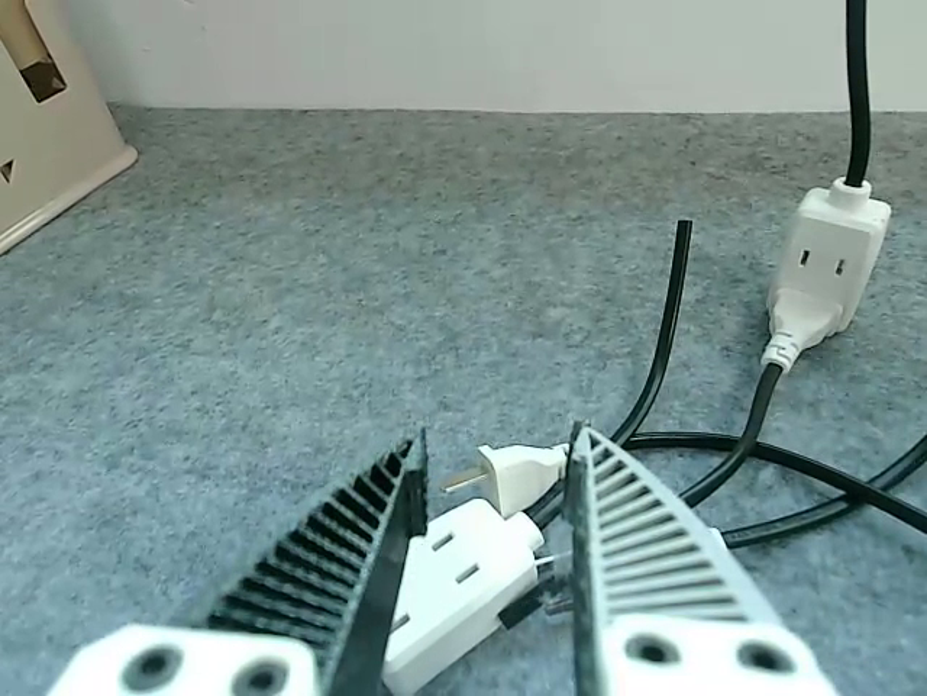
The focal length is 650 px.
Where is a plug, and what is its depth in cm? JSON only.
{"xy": [837, 231], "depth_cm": 22.0}
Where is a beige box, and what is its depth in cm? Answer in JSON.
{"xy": [63, 145], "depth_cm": 37.5}
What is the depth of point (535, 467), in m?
0.20
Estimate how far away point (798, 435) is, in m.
0.21
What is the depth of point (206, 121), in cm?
45.2
